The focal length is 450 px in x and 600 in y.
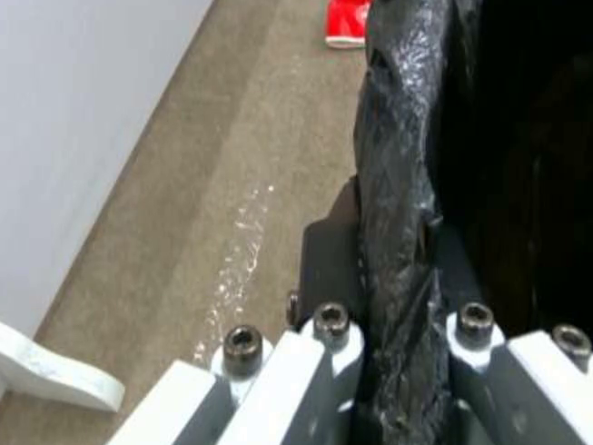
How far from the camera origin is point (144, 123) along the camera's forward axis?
0.803 m

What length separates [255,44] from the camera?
93.5 cm

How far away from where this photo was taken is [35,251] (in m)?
0.603

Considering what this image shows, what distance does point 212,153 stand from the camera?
78.8 cm

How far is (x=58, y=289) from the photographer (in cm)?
65.0

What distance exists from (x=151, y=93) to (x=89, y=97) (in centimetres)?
15.8

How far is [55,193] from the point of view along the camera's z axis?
0.622 metres

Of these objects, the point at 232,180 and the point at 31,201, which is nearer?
the point at 31,201

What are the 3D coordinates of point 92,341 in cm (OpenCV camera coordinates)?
(-27.4, 12.0, 62.9)

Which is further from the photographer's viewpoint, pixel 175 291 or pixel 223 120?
pixel 223 120

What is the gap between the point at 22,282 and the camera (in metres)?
0.588

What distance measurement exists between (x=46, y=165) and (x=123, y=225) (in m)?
0.143

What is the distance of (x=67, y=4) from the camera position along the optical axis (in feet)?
1.980

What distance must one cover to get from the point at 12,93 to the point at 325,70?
20.74 inches

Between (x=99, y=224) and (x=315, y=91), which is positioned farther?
(x=315, y=91)

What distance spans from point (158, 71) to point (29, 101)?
28.4cm

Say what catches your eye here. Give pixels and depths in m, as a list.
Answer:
- red-white packet (349, 17): 0.898 m

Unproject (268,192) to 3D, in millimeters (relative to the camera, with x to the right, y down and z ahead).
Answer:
(-43, -37, 738)
